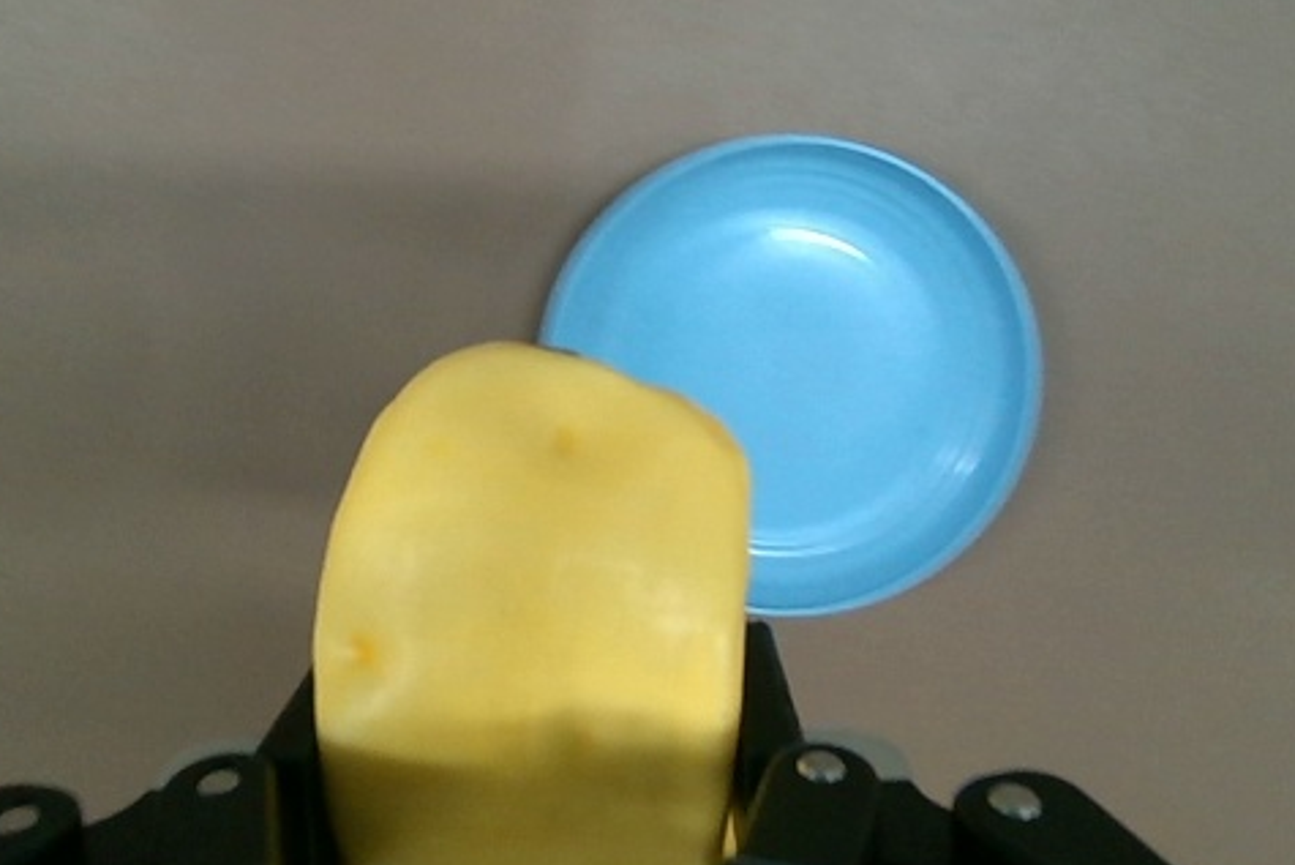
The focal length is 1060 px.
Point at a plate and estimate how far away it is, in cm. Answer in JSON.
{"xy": [797, 282], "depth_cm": 42.8}
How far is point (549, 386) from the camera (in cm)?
13.5
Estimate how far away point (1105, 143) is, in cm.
41.8
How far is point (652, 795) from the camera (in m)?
0.120
